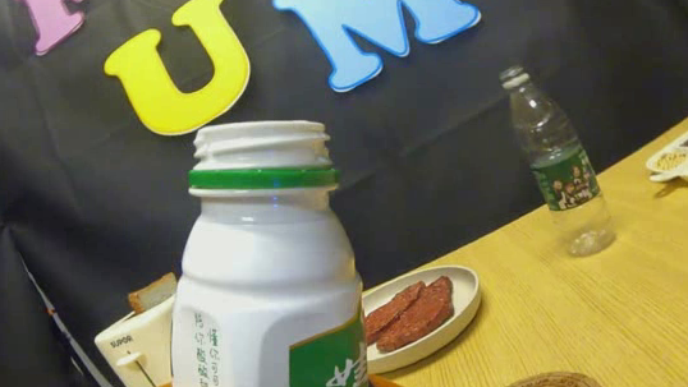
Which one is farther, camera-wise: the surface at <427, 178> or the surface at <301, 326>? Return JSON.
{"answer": "surface at <427, 178>"}
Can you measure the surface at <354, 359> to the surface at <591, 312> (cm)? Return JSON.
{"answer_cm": 22.6}
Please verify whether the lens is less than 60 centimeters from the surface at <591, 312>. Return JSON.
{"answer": true}
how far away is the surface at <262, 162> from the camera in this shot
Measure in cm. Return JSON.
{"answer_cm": 9.1}
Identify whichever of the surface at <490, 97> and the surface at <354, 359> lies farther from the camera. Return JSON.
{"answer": "surface at <490, 97>"}
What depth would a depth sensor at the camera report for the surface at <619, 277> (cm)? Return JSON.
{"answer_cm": 26.3}
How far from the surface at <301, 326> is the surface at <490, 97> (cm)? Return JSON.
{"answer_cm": 70.3}
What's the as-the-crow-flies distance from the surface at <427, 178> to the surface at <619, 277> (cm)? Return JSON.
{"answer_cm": 46.1}
